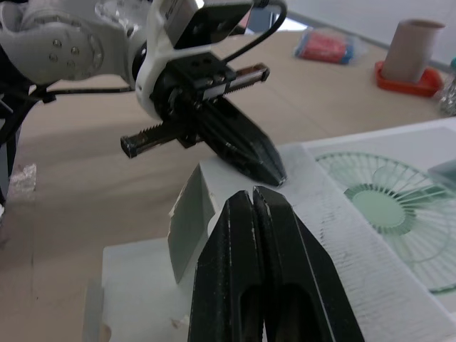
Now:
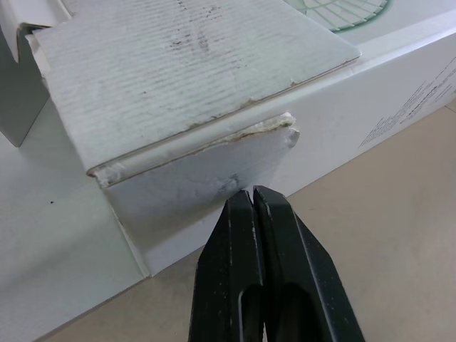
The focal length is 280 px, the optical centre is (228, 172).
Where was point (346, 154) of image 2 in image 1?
out of view
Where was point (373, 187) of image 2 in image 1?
out of view
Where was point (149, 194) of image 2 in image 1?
out of view
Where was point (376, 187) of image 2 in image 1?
out of view
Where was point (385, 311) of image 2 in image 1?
out of view
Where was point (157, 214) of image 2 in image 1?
out of view
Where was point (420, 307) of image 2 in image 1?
out of view
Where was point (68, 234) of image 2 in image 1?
out of view
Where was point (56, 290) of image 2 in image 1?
out of view
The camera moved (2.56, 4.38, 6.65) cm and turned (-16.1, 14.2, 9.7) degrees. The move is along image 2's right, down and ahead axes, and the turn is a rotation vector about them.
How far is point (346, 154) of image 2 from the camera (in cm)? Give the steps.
In image 1: out of view, so can't triangulate
Estimated depth ≈ 15.0 cm
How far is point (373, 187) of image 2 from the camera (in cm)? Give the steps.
In image 1: out of view, so can't triangulate
Estimated depth ≈ 15.8 cm
